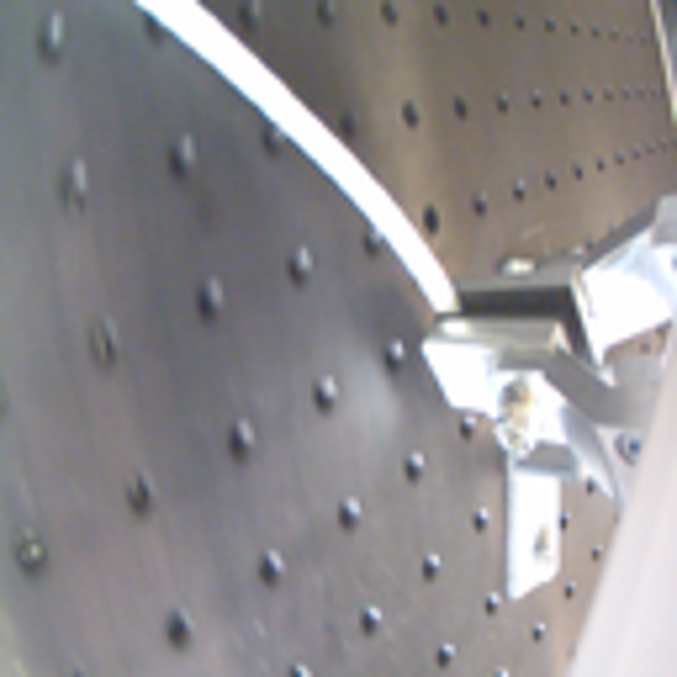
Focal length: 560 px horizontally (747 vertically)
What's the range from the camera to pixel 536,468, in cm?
About 17.4 cm from the camera.
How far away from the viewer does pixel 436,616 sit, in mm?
It's about 162 mm away.
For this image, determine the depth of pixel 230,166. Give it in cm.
Its depth is about 12.3 cm.
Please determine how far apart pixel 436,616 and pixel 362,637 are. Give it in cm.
Around 3.0 cm.
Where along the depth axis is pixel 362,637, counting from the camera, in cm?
It's about 14.4 cm away.
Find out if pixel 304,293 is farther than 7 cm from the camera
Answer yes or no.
yes
